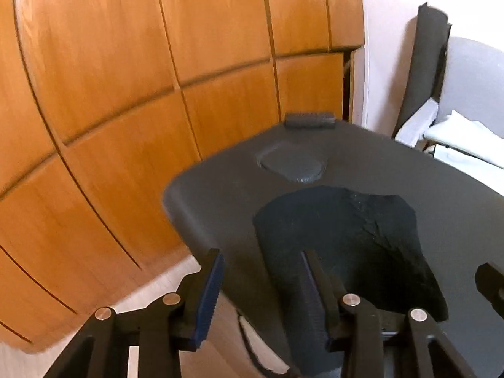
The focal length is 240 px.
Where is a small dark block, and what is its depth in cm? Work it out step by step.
Location: (307, 119)
Edge pixels: (283, 121), (336, 120)
Size in the image = sqrt((336 - 283)^2 + (121 - 120)^2) = 53 px
Actual size ≈ 15.2 cm
Depth = focal length * actual size / size in the image = 240 * 15.2 / 53 = 68.8 cm
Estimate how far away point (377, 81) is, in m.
1.198
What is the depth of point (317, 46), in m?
0.851
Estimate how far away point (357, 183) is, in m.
0.430
